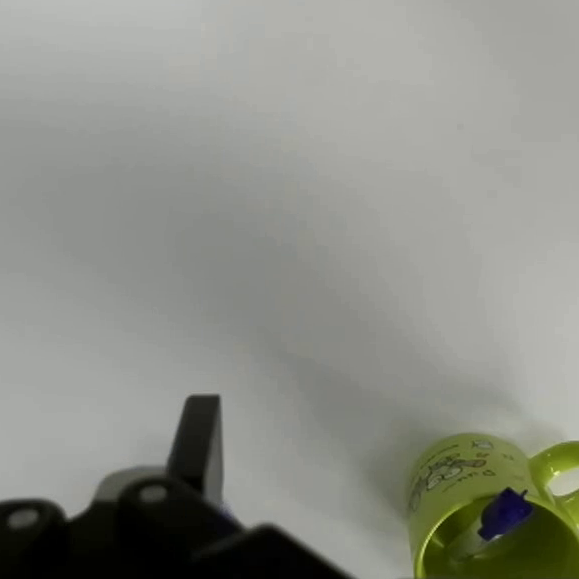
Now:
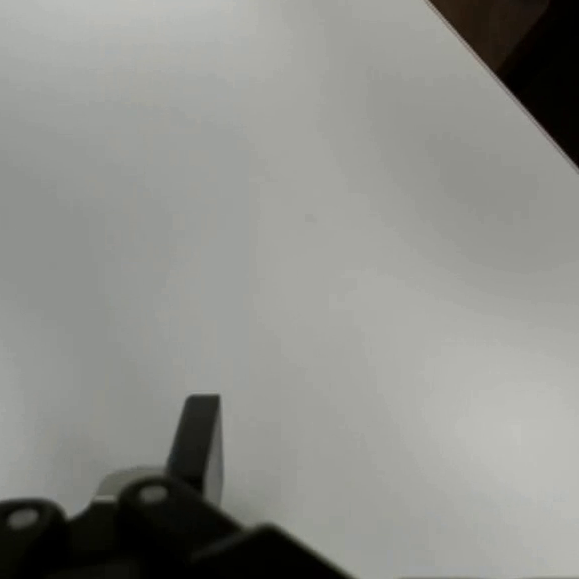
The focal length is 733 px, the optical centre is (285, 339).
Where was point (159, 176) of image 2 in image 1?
[319, 139]
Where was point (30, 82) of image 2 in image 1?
[186, 101]
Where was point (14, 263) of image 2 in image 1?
[227, 255]
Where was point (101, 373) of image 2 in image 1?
[328, 318]
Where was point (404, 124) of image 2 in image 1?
[517, 11]
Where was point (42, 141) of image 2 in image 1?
[213, 147]
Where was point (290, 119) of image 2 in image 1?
[414, 47]
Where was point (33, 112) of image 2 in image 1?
[197, 125]
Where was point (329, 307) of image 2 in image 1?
[501, 197]
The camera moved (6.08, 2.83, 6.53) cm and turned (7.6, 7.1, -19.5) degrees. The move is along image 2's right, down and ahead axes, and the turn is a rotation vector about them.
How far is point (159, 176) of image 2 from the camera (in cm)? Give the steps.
In image 1: (319, 139)
Lens distortion: small
Without the rotation = (319, 139) rotated by (-7.6, -7.1, 19.5) degrees = (277, 246)
Shift in x = 277 - 159 = 118 px
Pixels from centre = 277 - 285 = -8 px
Depth = (focal length * move right - pixels from centre * move ahead) / shift = (733 * 6.08 - (-8) * 6.53) / 118 = (4456.64 - (-52.24)) / 118 = 4508.88 / 118 = 38.2 cm
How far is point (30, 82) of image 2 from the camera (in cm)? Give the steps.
In image 1: (186, 101)
Lens distortion: small
Without the rotation = (186, 101) rotated by (-7.6, -7.1, 19.5) degrees = (167, 166)
Shift in x = 167 - 30 = 137 px
Pixels from centre = 167 - 285 = -118 px
Depth = (focal length * move right - pixels from centre * move ahead) / shift = (733 * 6.08 - (-118) * 6.53) / 137 = (4456.64 - (-770.54)) / 137 = 5227.18 / 137 = 38.2 cm
